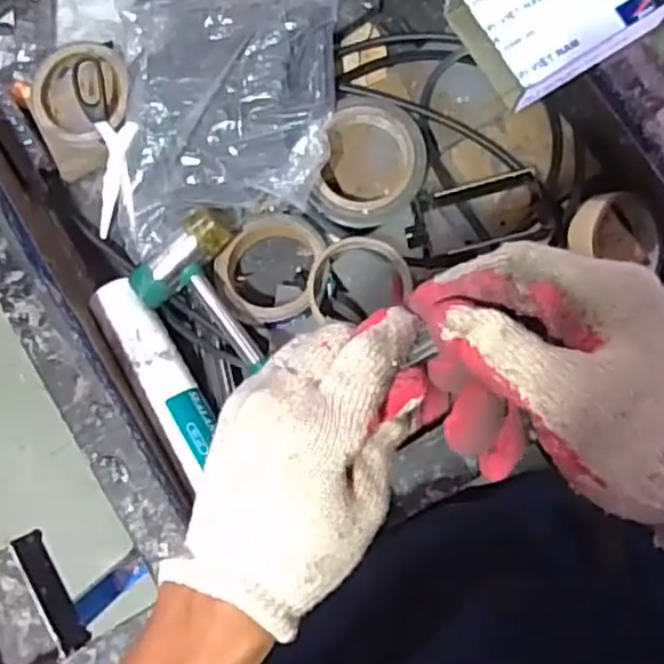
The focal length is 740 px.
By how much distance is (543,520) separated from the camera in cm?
45.8

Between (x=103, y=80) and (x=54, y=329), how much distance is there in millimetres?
245

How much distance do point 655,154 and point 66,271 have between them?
0.503 metres

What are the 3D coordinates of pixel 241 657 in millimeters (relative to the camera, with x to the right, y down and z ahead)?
(-39, 139, 321)

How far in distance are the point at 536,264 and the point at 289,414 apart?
0.121 m

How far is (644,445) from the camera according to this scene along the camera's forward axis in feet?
0.956

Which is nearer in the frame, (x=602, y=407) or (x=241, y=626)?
(x=602, y=407)

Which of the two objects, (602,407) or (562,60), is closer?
(602,407)

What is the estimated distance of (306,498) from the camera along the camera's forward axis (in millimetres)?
301

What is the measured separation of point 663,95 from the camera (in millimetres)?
554

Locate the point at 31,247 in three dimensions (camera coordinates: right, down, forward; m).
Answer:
(-0.248, -0.070, 0.591)

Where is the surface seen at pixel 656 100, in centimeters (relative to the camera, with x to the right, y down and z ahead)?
(23.9, -17.2, 55.3)

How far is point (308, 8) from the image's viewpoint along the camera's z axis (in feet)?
2.032

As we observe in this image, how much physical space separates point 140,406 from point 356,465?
13.14 inches

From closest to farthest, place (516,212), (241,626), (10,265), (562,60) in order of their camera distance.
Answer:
(241,626) → (562,60) → (10,265) → (516,212)

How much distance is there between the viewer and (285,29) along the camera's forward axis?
0.606m

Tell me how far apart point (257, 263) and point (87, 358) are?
0.593ft

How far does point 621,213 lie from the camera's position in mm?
633

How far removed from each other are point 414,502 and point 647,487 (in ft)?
0.877

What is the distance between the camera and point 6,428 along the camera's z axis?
54.26 inches

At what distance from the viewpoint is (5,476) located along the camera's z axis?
54.14 inches

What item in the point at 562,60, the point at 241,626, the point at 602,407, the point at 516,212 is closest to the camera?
the point at 602,407
